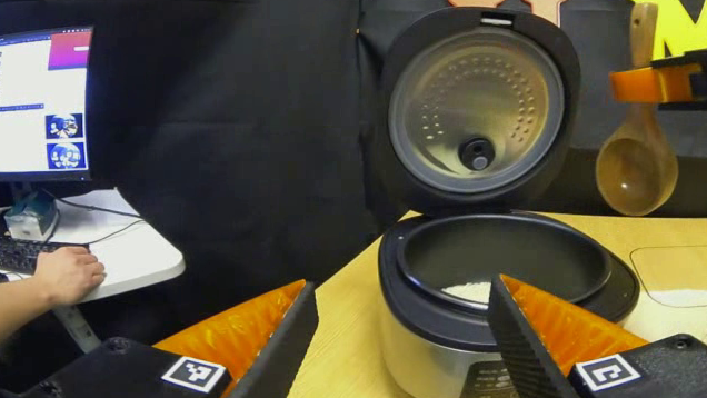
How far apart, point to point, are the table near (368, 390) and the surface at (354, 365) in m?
0.044
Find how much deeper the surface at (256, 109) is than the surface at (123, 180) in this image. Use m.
0.124
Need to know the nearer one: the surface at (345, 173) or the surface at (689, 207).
surface at (689, 207)
